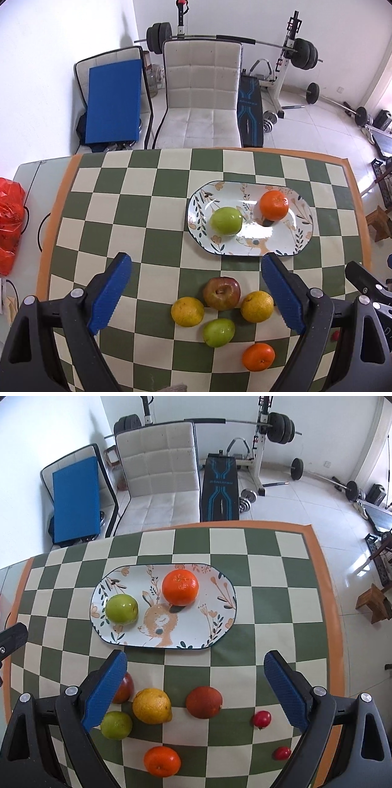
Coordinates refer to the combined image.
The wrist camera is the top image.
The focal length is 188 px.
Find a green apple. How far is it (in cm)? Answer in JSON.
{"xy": [226, 220], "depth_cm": 33.3}
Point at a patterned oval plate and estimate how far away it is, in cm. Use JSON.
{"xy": [285, 242], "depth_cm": 36.0}
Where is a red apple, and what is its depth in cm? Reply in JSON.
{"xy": [222, 293], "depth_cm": 28.3}
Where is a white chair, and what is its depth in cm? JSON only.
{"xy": [202, 96], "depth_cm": 92.5}
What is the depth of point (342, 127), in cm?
162.9
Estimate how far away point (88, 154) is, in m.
0.478
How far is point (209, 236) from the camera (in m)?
0.370
